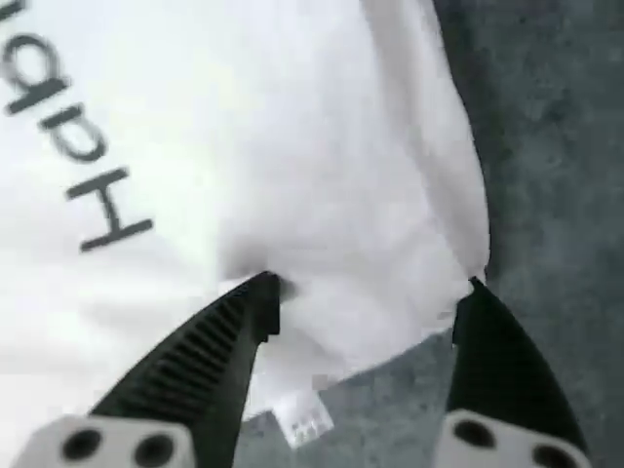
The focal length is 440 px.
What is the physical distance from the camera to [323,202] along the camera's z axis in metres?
0.117

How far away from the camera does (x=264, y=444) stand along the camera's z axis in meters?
0.156

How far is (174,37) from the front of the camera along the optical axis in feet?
0.353

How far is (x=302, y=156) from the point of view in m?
0.113

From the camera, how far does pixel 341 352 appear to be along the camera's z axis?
136 mm

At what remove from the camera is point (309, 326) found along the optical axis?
13.3cm

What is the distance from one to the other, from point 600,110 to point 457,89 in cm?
3.5

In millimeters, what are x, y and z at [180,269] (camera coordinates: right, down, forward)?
(-38, 12, 133)

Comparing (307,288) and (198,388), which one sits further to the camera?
(307,288)

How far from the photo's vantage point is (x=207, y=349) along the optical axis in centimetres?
9.8

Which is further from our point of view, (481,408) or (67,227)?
(67,227)

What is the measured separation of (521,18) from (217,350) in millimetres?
102

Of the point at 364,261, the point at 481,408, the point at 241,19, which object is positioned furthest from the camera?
the point at 364,261

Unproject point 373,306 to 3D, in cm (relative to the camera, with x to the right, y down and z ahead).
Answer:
(2.0, 2.3, 13.1)

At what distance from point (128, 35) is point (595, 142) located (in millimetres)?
118

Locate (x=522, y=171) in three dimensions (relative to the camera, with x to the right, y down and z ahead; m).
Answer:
(0.056, -0.015, 0.115)

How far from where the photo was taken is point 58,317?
0.136m

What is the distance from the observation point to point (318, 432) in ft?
0.480

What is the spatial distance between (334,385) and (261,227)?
5.9 centimetres

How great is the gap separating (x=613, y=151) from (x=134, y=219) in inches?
5.11

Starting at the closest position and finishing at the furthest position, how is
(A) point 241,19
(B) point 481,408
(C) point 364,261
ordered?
(B) point 481,408
(A) point 241,19
(C) point 364,261

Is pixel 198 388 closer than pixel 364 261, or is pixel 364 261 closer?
pixel 198 388
